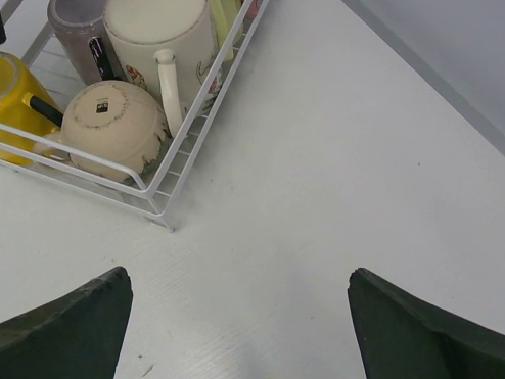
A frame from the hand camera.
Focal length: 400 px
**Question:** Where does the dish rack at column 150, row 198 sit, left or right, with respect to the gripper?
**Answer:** Left.

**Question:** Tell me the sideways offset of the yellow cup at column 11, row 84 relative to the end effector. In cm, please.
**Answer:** Left: 22.0 centimetres.

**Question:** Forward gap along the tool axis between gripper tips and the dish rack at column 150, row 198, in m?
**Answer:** About 0.177 metres.

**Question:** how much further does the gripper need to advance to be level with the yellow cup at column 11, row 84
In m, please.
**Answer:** About 0.263 metres.

